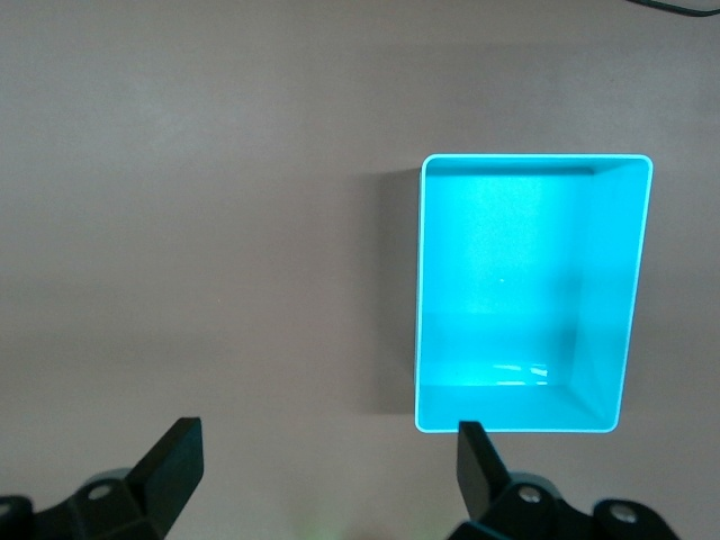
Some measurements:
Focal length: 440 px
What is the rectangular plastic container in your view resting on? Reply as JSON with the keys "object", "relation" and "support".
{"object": "rectangular plastic container", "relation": "on", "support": "flat grey surface"}
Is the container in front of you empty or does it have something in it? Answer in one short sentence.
The container is empty.
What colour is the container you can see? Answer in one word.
Blue
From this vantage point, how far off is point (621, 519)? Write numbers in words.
nine centimetres
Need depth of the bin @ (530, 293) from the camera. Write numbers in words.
fifty-eight centimetres
